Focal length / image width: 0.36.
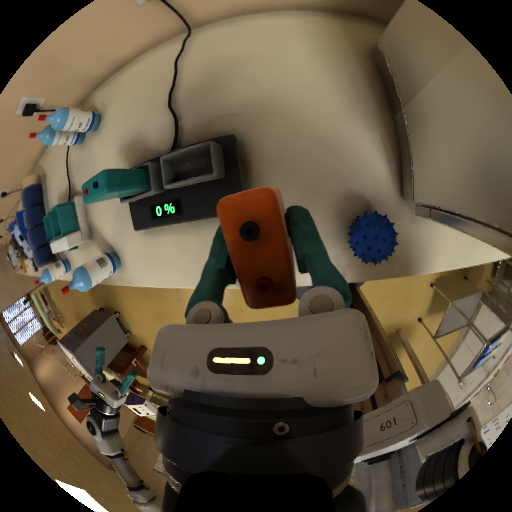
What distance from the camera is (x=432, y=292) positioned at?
1118 mm

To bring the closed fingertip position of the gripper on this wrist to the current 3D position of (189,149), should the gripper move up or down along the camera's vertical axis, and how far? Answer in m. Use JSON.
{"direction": "up", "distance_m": 0.116}

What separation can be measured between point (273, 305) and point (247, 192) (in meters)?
0.06

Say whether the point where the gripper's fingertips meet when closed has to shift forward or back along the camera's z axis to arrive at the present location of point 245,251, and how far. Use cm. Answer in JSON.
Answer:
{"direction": "back", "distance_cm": 3.6}

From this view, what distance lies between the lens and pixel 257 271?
0.291ft

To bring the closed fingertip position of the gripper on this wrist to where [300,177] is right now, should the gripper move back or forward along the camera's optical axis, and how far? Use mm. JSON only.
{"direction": "forward", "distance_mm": 121}

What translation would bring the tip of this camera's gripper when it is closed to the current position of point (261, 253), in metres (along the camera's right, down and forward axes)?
(-0.003, 0.018, -0.036)

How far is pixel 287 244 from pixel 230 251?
0.03 meters

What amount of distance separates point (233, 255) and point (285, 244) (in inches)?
1.01

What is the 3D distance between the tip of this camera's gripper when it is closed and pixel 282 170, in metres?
0.16

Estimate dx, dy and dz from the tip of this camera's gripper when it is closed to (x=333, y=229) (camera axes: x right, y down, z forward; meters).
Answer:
(0.114, -0.022, 0.141)

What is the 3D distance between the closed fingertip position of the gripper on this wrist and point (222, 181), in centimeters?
15.2

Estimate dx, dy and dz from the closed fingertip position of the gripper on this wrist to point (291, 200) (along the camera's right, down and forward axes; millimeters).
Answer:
(47, -62, 135)

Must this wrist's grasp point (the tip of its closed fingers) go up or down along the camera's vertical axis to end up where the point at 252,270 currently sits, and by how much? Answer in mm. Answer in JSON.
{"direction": "down", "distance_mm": 26}

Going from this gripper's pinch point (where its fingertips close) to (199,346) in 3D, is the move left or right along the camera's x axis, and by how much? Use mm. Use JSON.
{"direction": "left", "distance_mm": 22}

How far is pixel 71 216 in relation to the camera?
0.916ft

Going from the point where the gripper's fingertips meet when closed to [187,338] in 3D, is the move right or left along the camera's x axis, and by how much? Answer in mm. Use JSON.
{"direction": "left", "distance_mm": 27}

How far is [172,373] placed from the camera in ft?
0.14

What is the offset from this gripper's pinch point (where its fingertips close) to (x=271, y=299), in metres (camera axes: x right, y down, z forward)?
(0.003, 0.042, -0.028)

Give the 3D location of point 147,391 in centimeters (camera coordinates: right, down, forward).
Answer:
(-136.8, 170.8, 155.9)
